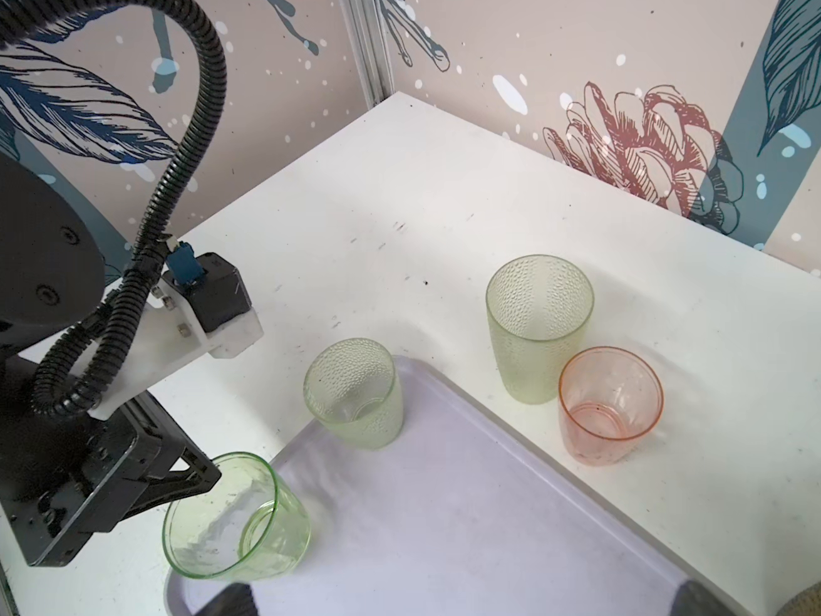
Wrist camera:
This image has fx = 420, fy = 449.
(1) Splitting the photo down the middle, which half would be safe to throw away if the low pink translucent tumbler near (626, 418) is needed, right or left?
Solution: left
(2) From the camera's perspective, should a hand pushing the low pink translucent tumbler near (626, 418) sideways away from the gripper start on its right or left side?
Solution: left
